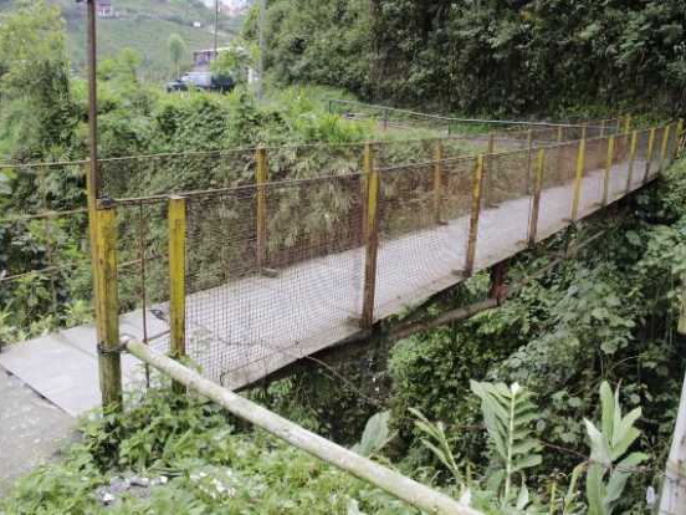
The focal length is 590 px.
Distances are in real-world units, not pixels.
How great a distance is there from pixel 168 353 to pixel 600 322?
5.47 meters

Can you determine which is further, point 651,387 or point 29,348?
point 651,387

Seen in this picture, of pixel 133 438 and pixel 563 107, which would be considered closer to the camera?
pixel 133 438

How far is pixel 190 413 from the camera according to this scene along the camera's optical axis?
312 cm

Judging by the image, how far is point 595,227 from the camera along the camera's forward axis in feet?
32.3

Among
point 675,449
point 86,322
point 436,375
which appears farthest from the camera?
point 436,375

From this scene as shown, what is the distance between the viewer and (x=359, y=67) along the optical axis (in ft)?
79.8

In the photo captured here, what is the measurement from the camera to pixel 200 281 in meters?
3.48

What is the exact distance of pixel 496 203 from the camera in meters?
6.50

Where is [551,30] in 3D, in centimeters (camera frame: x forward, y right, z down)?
(1855, 647, -705)

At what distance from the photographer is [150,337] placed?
3.83 meters

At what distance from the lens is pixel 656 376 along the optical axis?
7059 millimetres

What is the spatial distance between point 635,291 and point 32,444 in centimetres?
685

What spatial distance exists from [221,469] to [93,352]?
1848 mm

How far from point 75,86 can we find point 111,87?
944 millimetres

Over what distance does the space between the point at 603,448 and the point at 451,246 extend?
8.42ft

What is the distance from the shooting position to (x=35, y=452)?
9.71ft

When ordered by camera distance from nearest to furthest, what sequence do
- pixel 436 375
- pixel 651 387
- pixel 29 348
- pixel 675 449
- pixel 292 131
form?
pixel 675 449 < pixel 29 348 < pixel 651 387 < pixel 436 375 < pixel 292 131

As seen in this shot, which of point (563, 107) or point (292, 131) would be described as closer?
point (292, 131)

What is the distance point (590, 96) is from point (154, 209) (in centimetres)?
1570

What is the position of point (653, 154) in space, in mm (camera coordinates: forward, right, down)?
(10967, 5687, -1881)

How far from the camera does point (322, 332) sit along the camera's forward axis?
3952mm

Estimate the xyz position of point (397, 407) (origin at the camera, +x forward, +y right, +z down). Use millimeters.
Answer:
(8618, 782, 2169)
